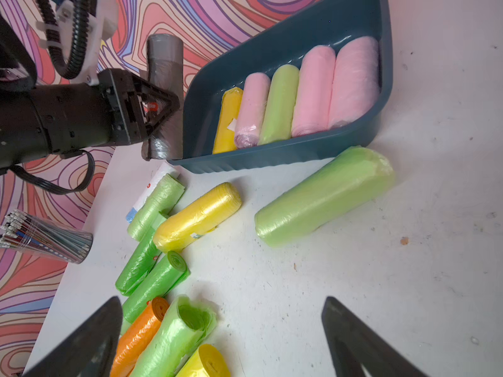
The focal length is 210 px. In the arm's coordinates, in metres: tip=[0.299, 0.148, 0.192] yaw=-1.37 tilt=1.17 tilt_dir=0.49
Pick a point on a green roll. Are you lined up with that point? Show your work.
Green roll: pixel (277, 104)
Going straight down, the gripper lands at: (320, 332)
Error right in the picture ≈ 0.018 m, after correcting for the viewing angle (in raw pixels, the point is left of the landing spot)
Error up in the picture ≈ 0.275 m
Picture right, in the arm's axes = (cos(yaw), sin(yaw)) = (cos(-1.37), sin(-1.37)) = (0.199, -0.980)
Picture up, in the arm's axes = (-sin(yaw), cos(yaw)) = (0.980, 0.199)
Move = error right · picture right + error up · picture up = 0.018 · (0.199, -0.980) + 0.275 · (0.980, 0.199) = (0.273, 0.037) m
New position = tip + move = (0.299, 0.148) + (0.273, 0.037) = (0.572, 0.185) m
Length of the move = √(0.273² + 0.037²) = 0.275 m
Lined up (within 0.02 m)? 0.275 ≥ 0.02, so no
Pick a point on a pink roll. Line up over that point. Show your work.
Pink roll: pixel (251, 107)
Going straight down, the gripper lands at: (320, 332)
Error right in the picture ≈ -0.023 m
Error up in the picture ≈ 0.294 m
Picture right, in the arm's axes = (cos(yaw), sin(yaw)) = (cos(-1.37), sin(-1.37)) = (0.199, -0.980)
Picture up, in the arm's axes = (-sin(yaw), cos(yaw)) = (0.980, 0.199)
Move = error right · picture right + error up · picture up = -0.023 · (0.199, -0.980) + 0.294 · (0.980, 0.199) = (0.284, 0.081) m
New position = tip + move = (0.299, 0.148) + (0.284, 0.081) = (0.583, 0.229) m
Length of the move = √(0.284² + 0.081²) = 0.295 m
Lined up already (within 0.02 m)? 0.295 ≥ 0.02, so no
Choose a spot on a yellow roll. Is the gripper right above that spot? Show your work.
Yellow roll: pixel (227, 120)
Going straight down, the gripper lands at: (320, 332)
Error right in the picture ≈ -0.074 m
Error up in the picture ≈ 0.307 m
Picture right, in the arm's axes = (cos(yaw), sin(yaw)) = (cos(-1.37), sin(-1.37)) = (0.199, -0.980)
Picture up, in the arm's axes = (-sin(yaw), cos(yaw)) = (0.980, 0.199)
Move = error right · picture right + error up · picture up = -0.074 · (0.199, -0.980) + 0.307 · (0.980, 0.199) = (0.286, 0.134) m
New position = tip + move = (0.299, 0.148) + (0.286, 0.134) = (0.585, 0.282) m
Length of the move = √(0.286² + 0.134²) = 0.316 m
Lined up (within 0.02 m)? 0.316 ≥ 0.02, so no
